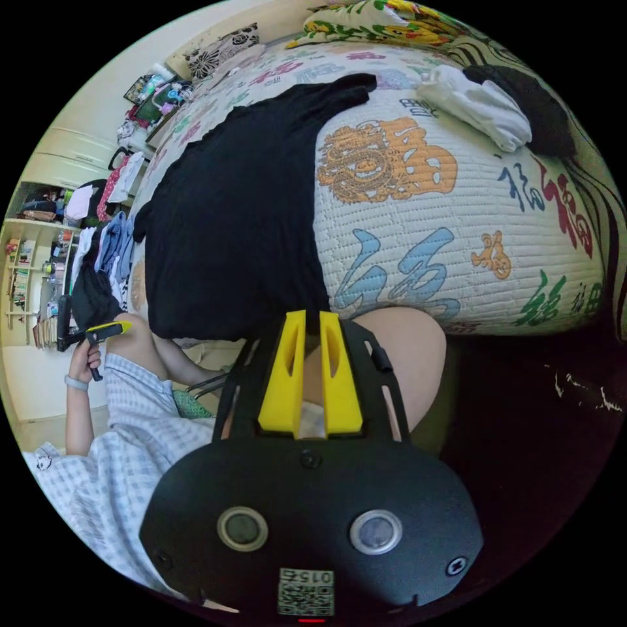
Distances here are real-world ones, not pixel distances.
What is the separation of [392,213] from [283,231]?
0.120m

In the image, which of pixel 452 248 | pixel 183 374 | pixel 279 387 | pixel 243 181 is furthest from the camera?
pixel 183 374

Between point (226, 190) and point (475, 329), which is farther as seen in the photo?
point (226, 190)

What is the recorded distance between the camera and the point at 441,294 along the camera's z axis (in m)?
0.152

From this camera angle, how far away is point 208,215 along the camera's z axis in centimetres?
23.8

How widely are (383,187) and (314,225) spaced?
0.282 feet

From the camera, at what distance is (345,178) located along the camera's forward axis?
0.557 ft

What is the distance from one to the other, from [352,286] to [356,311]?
0.093 ft

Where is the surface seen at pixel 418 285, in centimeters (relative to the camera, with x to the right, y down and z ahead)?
(9.8, -3.1, 15.5)

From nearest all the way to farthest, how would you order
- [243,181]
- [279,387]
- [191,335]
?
[279,387]
[243,181]
[191,335]

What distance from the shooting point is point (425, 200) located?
0.466 ft

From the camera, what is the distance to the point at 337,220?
17.3 cm

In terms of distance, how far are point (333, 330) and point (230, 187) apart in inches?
10.89

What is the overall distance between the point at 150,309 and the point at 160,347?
0.130 metres

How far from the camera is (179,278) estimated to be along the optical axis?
266 millimetres

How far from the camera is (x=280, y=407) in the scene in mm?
64

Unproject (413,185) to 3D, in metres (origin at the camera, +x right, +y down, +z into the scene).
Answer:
(0.104, -0.139, 0.145)

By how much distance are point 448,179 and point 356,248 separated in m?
0.137

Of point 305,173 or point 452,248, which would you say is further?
point 305,173

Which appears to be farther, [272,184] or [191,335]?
[191,335]

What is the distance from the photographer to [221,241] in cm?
22.8

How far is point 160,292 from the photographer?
0.293 m

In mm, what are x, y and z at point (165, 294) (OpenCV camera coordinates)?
(-291, -48, 287)
